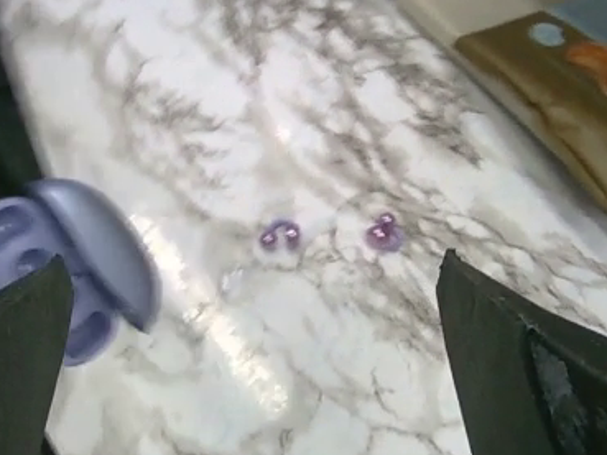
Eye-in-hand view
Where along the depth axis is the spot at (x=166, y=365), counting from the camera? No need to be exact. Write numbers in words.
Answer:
seventeen inches
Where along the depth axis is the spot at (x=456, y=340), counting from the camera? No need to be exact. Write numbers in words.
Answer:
five inches
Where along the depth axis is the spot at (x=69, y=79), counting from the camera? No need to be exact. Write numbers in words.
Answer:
twenty-one inches
